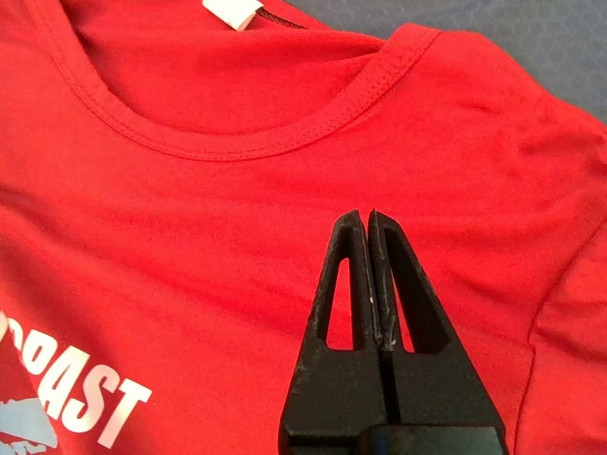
camera to the spot at (119, 382) distance pls
Round it. Tell me briefly.

Somewhere near 7in.

Depth of the spot at (120, 379) from the viewer? Round it. Answer in a sentence.

The depth is 7in.

Depth reading at the garment located at (177, 221)? Round it. Tell me briefly.

Roughly 8in.

